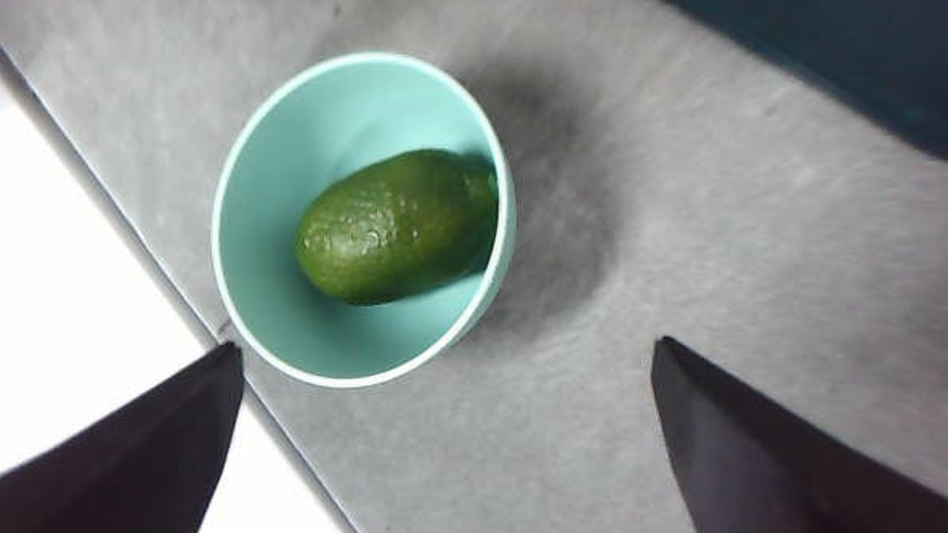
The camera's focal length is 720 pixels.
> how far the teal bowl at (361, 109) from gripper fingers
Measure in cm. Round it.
18
